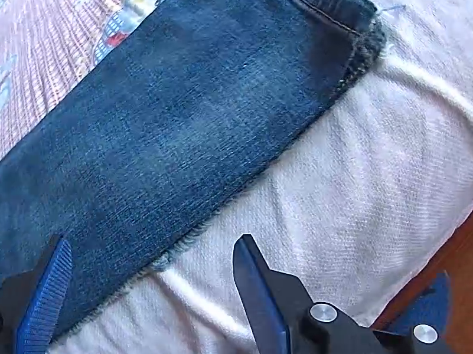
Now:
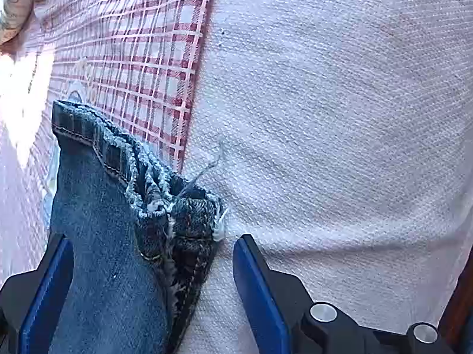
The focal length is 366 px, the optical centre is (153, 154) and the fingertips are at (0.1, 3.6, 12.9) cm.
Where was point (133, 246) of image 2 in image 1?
[284, 45]
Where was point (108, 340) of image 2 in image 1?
[206, 121]
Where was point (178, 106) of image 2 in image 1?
out of view
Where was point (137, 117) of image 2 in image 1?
out of view
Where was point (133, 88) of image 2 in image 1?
out of view
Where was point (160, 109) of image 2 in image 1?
out of view
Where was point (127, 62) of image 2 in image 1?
out of view
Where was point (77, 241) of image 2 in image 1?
[189, 37]
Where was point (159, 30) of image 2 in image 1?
out of view
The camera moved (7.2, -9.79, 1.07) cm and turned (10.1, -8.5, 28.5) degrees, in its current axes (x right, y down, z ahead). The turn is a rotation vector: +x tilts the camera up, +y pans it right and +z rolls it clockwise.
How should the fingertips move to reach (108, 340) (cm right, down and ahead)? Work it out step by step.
Match in image 1: (206, 121)
Lens distortion: too large to triangulate
Estimated depth ≈ 16.7 cm
Right of the camera ≈ -2.3 cm
Down from the camera ≈ 9.4 cm
From the fingertips = (right, down, depth) − fingertips = (-2.3, 9.4, 16.7) − (0.1, 3.6, 12.9) = (-2.4, 5.8, 3.8) cm
Would the fingertips close on that exact spot? no
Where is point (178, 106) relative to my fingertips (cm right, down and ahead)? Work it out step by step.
Match in image 1: out of view, so can't triangulate
Estimated depth ≈ 14.3 cm
Right of the camera = (x − centre x) × depth / focal length = (178 − 153) × 14.3 / 366 = 1.0 cm
Down from the camera = (y − centre y) × depth / focal length = (106 − 154) × 14.3 / 366 = -1.9 cm
From the fingertips = (right, down, depth) − fingertips = (1.0, -1.9, 14.3) − (0.1, 3.6, 12.9) = (0.9, -5.5, 1.4) cm
Would the fingertips close on that exact spot? no
